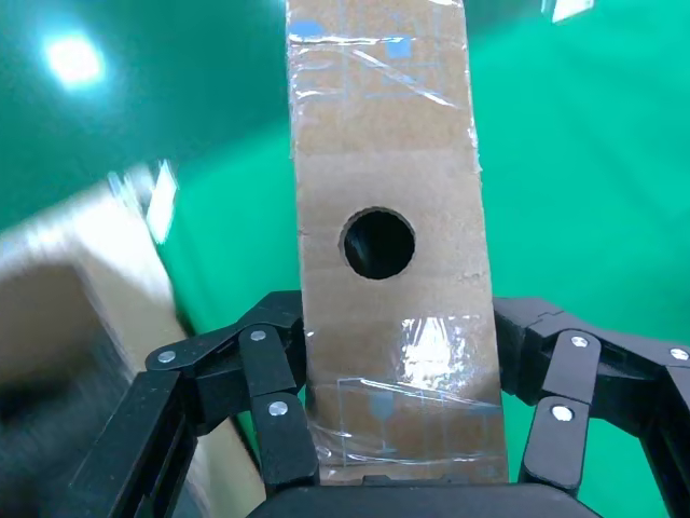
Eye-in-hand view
Distance (the point at 557,409, the point at 177,371) (inches): 3
Distance (the point at 9,455, the point at 619,380) (inches): 20
Distance (the point at 17,479, the point at 623,382) (inches): 20
camera range to the point at 177,371 (inches): 4
the point at 151,398 depth from viewpoint (inches): 4
measured depth of the point at 557,409 (inches): 4
